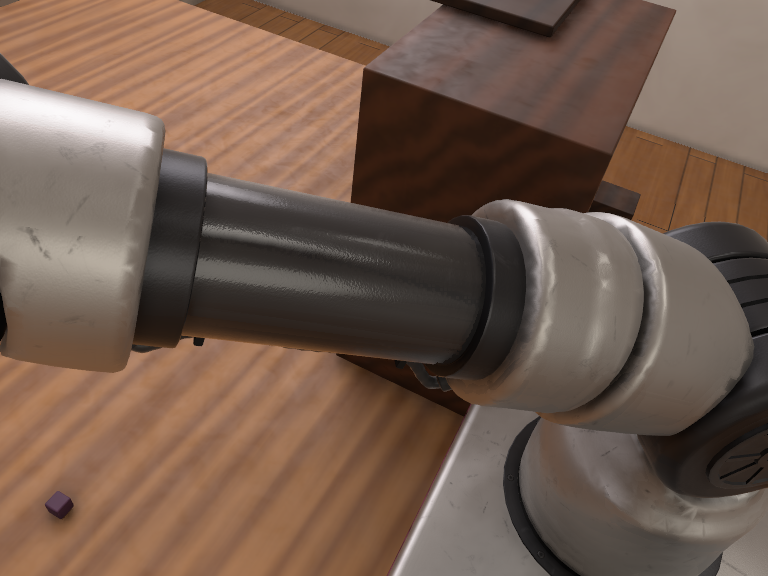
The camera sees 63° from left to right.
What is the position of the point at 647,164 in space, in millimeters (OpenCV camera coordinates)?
(1138, -534, 2721)

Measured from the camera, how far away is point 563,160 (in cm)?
50.9

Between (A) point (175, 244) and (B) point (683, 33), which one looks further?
(B) point (683, 33)

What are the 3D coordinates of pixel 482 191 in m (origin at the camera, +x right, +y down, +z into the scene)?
(0.088, -0.086, 0.562)

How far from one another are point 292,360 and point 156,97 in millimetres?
685

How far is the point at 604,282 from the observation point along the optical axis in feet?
0.854

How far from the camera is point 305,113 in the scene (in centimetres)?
122.9

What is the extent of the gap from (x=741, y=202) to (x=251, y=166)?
89.79 inches

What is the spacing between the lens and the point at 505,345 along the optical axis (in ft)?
0.854

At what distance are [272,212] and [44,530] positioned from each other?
0.568m

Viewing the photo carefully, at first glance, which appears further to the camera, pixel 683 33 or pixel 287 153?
pixel 683 33

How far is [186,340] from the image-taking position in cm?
81.4

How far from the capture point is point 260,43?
141.2cm

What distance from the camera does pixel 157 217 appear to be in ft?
0.673

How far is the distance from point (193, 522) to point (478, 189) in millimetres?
444

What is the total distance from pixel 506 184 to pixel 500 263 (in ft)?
1.006

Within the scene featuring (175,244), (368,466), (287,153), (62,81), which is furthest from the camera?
(62,81)

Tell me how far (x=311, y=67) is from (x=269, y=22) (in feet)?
7.069

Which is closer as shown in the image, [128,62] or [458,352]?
[458,352]

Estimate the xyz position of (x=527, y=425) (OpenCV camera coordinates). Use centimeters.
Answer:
(12.0, 11.5, 52.7)

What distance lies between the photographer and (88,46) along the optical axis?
131.4 centimetres

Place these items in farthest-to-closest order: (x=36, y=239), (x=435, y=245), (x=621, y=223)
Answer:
(x=621, y=223) > (x=435, y=245) > (x=36, y=239)

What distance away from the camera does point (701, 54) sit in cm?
261.7
